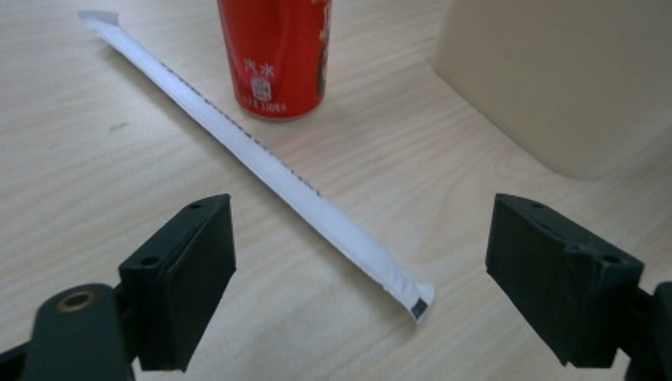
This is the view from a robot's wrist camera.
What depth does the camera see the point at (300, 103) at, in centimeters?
Approximately 19.6 cm.
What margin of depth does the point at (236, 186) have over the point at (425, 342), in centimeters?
Approximately 3.5 cm.
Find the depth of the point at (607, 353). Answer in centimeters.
Approximately 6.8 cm.
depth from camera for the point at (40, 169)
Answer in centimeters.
Approximately 17.3 cm.
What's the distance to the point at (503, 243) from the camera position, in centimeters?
Approximately 9.2 cm.
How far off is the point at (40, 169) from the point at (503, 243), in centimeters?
Approximately 21.2 cm.
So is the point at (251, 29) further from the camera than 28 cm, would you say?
No.
